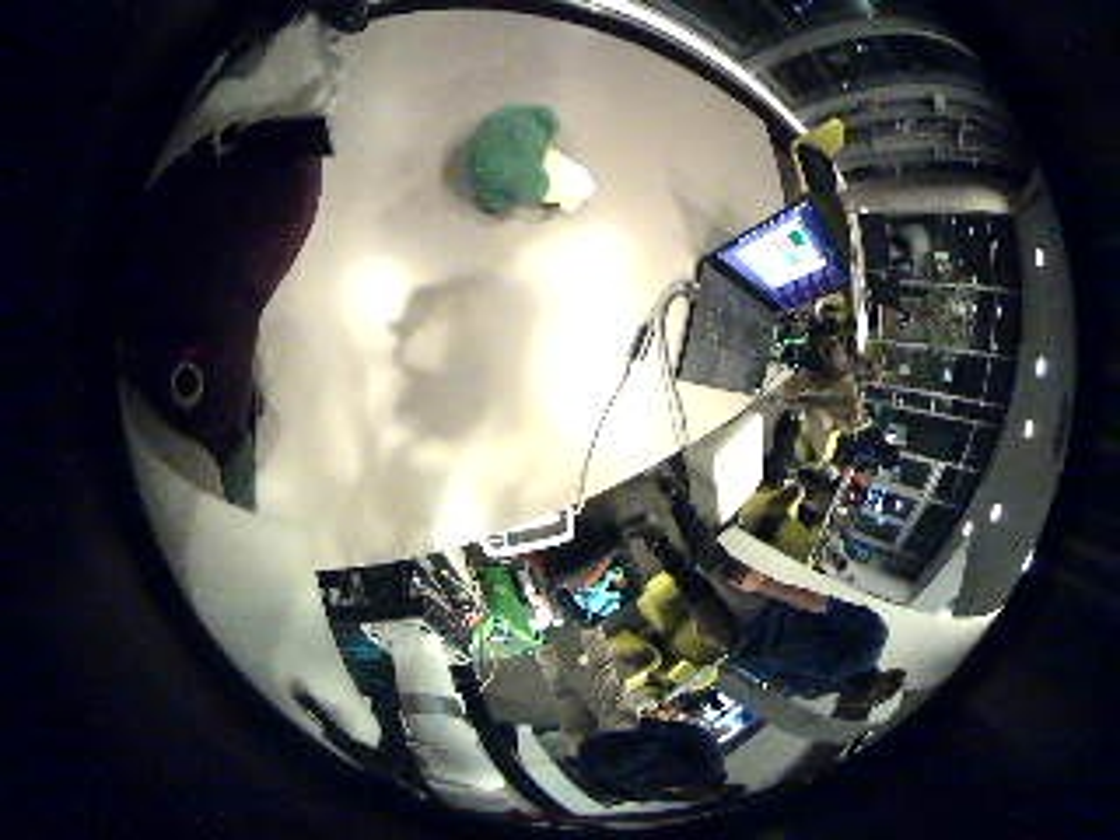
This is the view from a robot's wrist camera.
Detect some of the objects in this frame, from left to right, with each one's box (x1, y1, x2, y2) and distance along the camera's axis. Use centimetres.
- green plush toy: [466, 105, 560, 214]; 22.4 cm
- white power strip: [480, 508, 574, 560]; 98.2 cm
- black laptop: [676, 196, 850, 392]; 43.3 cm
- yellow chair: [738, 483, 819, 560]; 152.7 cm

